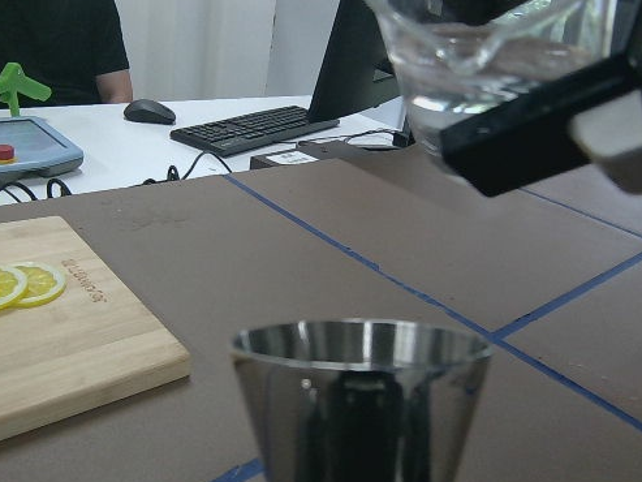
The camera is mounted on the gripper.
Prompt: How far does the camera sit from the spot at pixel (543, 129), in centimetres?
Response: 11.4 centimetres

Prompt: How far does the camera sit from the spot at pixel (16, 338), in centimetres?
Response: 38.0 centimetres

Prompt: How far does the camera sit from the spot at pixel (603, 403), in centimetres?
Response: 45.3 centimetres

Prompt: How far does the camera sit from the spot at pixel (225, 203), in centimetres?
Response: 67.8 centimetres

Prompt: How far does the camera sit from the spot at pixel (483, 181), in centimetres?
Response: 13.0 centimetres

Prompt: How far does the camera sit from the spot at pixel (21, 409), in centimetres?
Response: 32.9 centimetres

